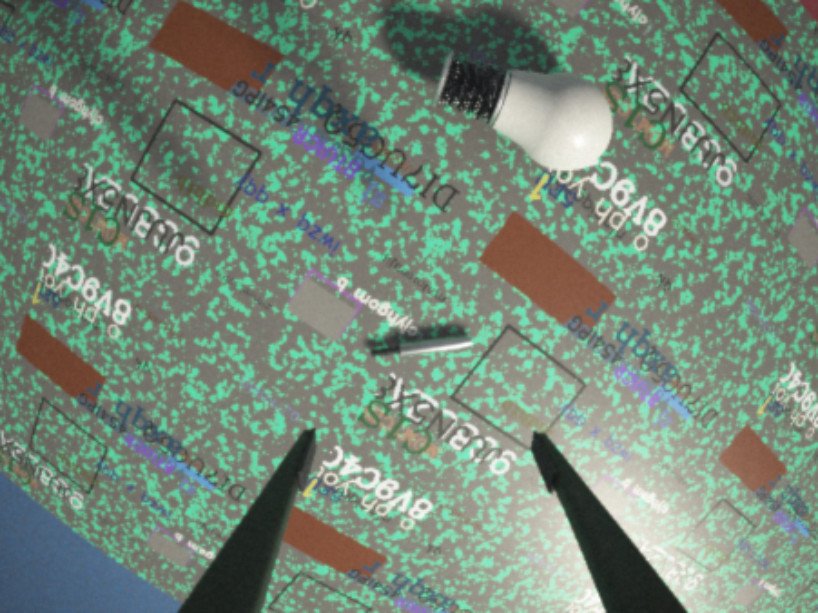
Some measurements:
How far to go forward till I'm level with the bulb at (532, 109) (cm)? 4.0 centimeters
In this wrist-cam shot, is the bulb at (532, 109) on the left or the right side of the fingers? Right
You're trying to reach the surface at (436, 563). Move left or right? Right
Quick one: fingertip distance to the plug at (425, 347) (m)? 0.068 meters
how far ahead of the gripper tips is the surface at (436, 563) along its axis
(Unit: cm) 6.9 centimeters
